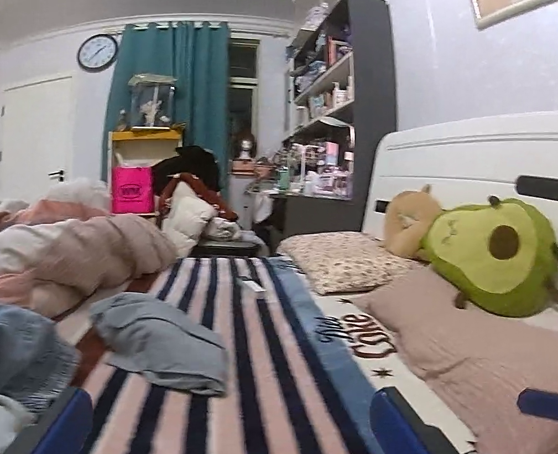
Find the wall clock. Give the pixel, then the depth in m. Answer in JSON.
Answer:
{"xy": [98, 52], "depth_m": 2.656}

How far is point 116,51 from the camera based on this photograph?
269.9 centimetres

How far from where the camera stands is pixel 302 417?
0.417 meters

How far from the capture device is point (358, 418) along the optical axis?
1.379 ft

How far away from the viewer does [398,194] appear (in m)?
1.281

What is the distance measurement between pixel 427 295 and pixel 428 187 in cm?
60.6

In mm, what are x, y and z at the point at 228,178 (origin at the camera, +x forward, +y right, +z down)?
(3085, -456, -450)

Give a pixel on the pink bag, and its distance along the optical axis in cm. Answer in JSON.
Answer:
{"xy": [131, 190], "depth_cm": 262.5}

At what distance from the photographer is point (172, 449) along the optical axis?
1.044 feet

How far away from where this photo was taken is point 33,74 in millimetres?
2505

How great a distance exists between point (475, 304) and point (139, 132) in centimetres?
270.9

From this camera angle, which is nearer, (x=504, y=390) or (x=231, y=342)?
(x=504, y=390)

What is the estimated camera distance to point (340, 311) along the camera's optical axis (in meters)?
0.849

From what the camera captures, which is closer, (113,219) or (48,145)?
(113,219)

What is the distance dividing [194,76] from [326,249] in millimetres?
2309

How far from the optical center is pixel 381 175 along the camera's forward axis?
1.580 metres

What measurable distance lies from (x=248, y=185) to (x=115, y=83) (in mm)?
1588

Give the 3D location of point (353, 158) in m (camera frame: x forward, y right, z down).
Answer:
(1.676, 0.377, -0.352)

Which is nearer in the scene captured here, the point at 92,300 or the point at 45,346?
the point at 45,346
